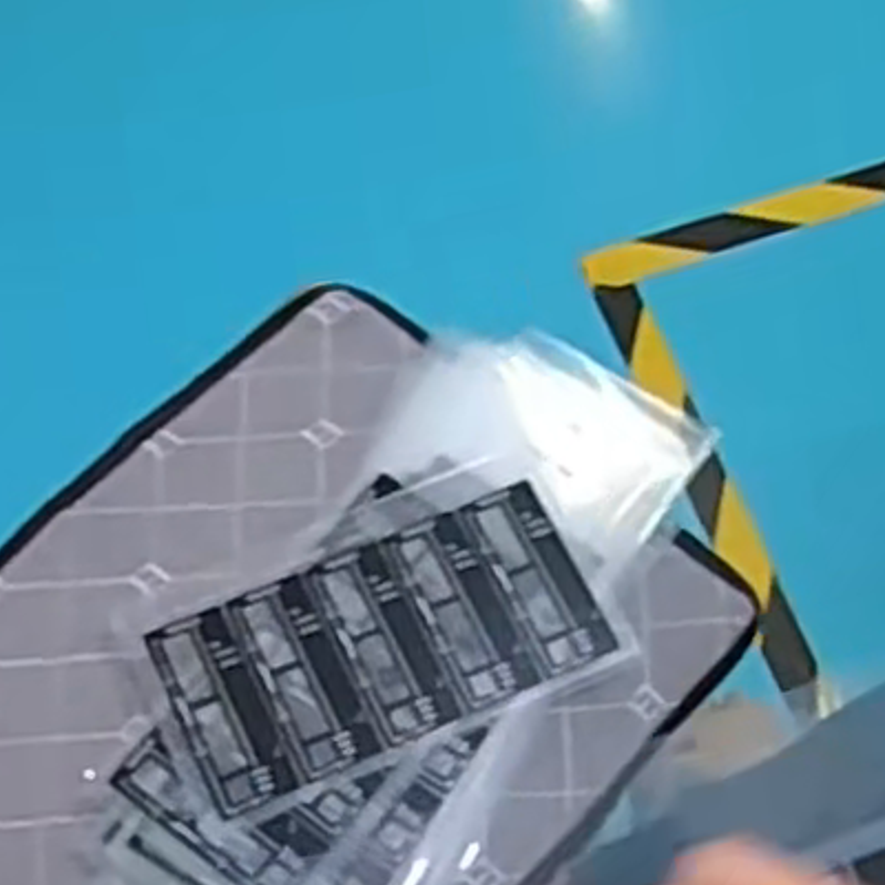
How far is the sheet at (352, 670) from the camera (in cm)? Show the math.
Edge pixels: (169, 736), (578, 563)
True size ~ 18.6 cm
Size in pixels = sqrt((578 - 169)**2 + (736 - 563)**2) = 444 px
Focal length ~ 1510 px
Distance = focal length * true size / size in pixels = 1510 * 18.6 / 444 = 63.3 cm
